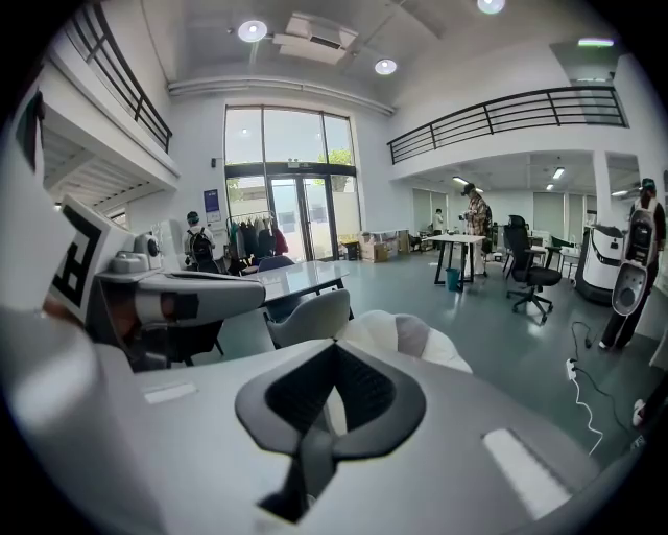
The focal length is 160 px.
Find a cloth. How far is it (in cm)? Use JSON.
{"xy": [476, 214], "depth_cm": 186.9}
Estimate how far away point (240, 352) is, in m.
1.19
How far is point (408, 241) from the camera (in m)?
4.49
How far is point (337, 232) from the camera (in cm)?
410.7
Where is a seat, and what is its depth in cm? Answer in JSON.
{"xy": [320, 317], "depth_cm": 63.1}
